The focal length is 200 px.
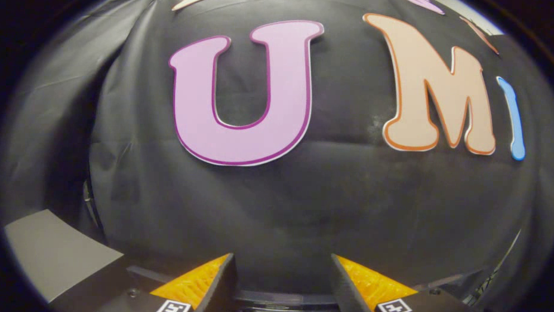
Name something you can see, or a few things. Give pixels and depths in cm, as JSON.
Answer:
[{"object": "small square marker", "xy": [173, 309], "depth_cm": 5.1}]

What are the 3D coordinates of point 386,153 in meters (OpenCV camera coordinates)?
(0.173, -0.009, 0.277)

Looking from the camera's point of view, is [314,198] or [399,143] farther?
[314,198]

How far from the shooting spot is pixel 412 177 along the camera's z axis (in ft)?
0.892

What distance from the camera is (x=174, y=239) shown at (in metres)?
0.383

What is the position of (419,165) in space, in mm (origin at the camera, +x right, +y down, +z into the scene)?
(239, 9, 268)

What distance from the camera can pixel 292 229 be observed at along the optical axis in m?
0.324

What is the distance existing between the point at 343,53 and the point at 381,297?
0.355 m

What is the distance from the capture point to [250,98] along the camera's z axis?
31.5 cm

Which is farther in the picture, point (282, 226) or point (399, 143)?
point (282, 226)

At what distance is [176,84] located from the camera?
34.2 cm

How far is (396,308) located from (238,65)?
39.6 centimetres

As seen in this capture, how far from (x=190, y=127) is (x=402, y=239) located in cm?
47.3

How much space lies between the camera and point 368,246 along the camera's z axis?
298mm

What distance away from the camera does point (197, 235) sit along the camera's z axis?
1.210ft

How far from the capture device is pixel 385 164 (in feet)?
0.916

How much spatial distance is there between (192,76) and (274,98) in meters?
0.184
